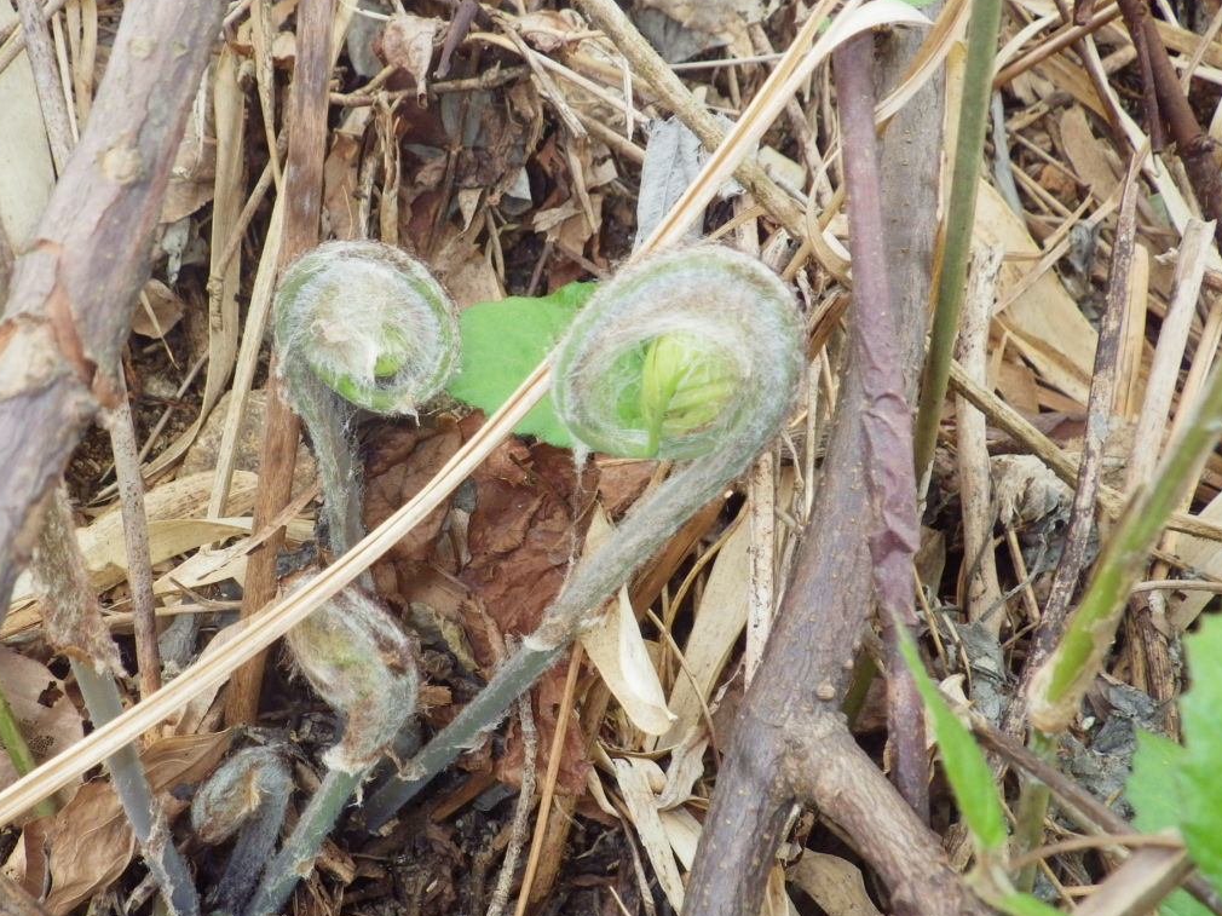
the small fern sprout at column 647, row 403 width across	36 millimetres
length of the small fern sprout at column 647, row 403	124 millimetres
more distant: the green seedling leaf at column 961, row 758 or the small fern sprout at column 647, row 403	The small fern sprout
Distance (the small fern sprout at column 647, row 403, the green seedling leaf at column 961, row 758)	93 millimetres
